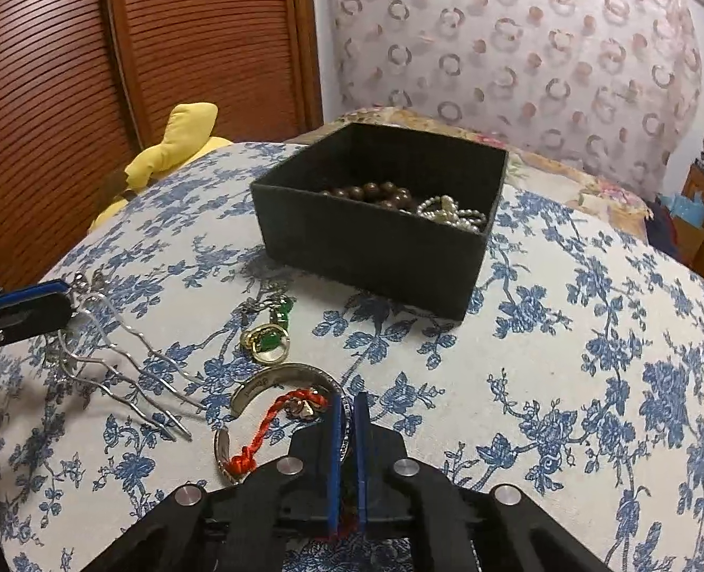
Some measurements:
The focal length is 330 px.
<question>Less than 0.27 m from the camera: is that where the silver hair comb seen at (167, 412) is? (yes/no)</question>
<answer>yes</answer>
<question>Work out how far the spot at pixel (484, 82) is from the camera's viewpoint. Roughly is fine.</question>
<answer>roughly 1.54 m</answer>
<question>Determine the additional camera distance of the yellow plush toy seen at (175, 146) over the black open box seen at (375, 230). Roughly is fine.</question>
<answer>roughly 0.38 m</answer>
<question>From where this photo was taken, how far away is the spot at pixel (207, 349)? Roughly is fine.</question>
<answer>roughly 0.16 m</answer>
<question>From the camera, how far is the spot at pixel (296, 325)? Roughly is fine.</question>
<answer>roughly 0.17 m</answer>
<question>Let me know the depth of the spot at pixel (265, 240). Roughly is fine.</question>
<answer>roughly 0.20 m</answer>
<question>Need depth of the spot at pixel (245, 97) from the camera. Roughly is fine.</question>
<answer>roughly 0.95 m</answer>
